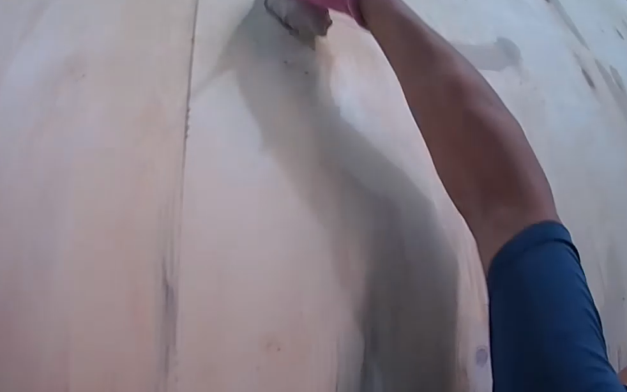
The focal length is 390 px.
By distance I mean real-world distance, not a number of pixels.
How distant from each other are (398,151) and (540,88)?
331 millimetres

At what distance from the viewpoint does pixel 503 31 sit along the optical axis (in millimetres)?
571

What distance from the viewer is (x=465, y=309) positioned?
0.327 m

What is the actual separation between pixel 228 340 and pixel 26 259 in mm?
165

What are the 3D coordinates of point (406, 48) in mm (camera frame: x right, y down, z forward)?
(81, -118, 302)

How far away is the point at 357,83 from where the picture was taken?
406mm

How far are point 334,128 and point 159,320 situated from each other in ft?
0.763

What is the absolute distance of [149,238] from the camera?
27.9cm

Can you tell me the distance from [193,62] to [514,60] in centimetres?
48.5

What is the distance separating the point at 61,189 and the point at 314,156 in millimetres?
222

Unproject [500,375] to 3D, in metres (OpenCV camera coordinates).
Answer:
(0.133, 0.126, 0.228)

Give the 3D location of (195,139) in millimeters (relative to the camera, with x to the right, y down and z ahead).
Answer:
(-102, -48, 325)

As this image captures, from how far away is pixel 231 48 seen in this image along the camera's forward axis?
38.1cm

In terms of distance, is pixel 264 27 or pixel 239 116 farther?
pixel 264 27

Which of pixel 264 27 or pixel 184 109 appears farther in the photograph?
pixel 264 27

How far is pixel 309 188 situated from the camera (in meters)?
0.339

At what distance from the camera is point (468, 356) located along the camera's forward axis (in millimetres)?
311

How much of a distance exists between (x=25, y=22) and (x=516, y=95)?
64.5 centimetres

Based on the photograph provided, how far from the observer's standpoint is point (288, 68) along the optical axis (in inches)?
15.37

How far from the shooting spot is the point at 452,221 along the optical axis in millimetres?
363
